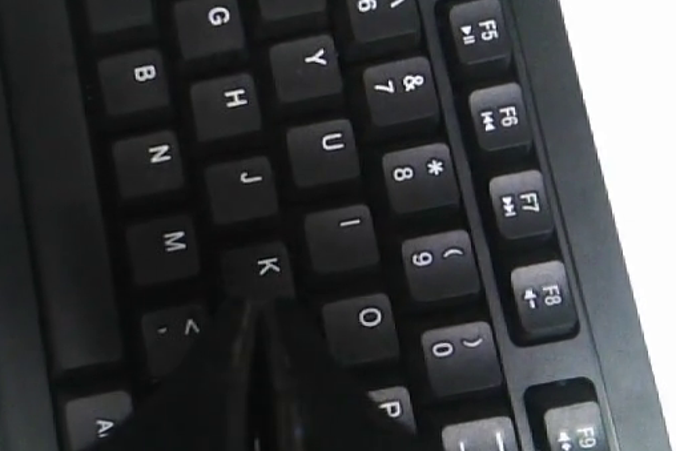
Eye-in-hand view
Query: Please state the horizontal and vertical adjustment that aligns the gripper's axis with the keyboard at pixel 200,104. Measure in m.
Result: 0.012 metres left and 0.043 metres up
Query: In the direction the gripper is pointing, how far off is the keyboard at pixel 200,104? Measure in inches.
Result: About 1.6 inches
